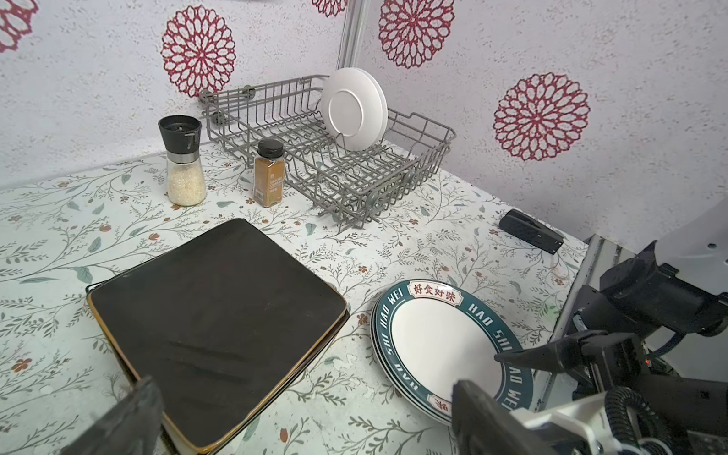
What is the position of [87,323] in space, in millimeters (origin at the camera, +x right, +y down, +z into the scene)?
(-315, 103, 303)

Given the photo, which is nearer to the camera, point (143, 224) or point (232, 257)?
point (232, 257)

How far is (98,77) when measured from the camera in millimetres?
478

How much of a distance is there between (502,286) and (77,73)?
794 millimetres

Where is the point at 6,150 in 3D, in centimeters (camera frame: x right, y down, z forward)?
(-59.5, -12.0, 41.4)

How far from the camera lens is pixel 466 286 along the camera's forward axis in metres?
0.525

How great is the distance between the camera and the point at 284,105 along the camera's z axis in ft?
2.766

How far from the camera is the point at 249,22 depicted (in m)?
0.662

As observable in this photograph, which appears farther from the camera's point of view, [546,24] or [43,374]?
[546,24]

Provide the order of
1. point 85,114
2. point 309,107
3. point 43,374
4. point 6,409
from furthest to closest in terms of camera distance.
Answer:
point 309,107, point 85,114, point 43,374, point 6,409

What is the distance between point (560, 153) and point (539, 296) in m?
0.344

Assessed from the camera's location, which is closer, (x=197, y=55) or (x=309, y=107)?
(x=197, y=55)

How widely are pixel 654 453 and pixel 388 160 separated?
0.661m

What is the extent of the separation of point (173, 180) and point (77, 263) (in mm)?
173

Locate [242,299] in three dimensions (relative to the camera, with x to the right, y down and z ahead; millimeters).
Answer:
(-137, 75, 326)

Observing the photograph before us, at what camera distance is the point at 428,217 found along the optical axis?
64.9cm

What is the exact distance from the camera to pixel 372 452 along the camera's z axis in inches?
12.04

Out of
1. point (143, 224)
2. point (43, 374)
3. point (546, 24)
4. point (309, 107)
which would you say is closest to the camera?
point (43, 374)

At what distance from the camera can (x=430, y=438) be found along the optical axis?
0.334m

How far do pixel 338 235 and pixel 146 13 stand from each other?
0.515 m

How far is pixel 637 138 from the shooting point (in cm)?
66.9

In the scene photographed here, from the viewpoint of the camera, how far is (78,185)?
0.452 metres

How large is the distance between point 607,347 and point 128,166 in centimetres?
71.1
